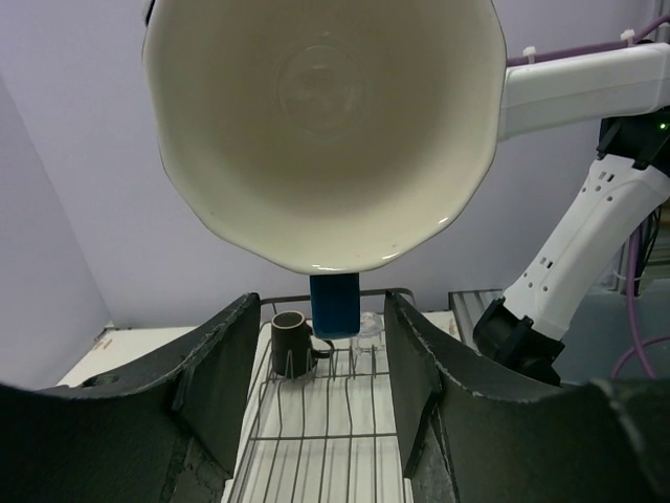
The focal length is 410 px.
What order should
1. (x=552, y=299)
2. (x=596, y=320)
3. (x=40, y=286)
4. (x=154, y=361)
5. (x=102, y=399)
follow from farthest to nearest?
(x=40, y=286)
(x=596, y=320)
(x=552, y=299)
(x=154, y=361)
(x=102, y=399)

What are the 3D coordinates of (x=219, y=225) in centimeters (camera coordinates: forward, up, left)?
(10.4, 0.7, 3.1)

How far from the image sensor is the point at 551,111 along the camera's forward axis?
1.110ft

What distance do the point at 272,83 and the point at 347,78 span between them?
19mm

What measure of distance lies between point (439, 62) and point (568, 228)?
39.8cm

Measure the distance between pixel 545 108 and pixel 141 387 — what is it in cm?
36.6

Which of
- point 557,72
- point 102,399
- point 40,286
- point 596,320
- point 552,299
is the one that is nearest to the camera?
point 102,399

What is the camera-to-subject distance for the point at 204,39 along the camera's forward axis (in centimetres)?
9.0

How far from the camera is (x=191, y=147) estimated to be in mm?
98

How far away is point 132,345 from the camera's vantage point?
2.580ft

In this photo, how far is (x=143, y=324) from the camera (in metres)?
0.899

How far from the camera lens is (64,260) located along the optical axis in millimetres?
785

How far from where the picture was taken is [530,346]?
16.90 inches

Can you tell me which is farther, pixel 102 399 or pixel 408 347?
pixel 408 347

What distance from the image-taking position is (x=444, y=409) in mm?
73

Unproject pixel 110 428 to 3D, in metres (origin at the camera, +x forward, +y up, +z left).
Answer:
(0.053, -0.023, 0.030)

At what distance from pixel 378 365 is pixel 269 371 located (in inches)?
6.88

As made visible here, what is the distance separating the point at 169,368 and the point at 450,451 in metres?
0.055

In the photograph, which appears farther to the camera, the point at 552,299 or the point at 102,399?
the point at 552,299

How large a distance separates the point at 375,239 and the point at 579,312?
720 mm

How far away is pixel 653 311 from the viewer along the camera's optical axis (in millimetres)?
666

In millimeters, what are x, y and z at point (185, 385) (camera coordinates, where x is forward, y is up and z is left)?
(77, -25, 30)

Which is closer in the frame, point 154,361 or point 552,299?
point 154,361
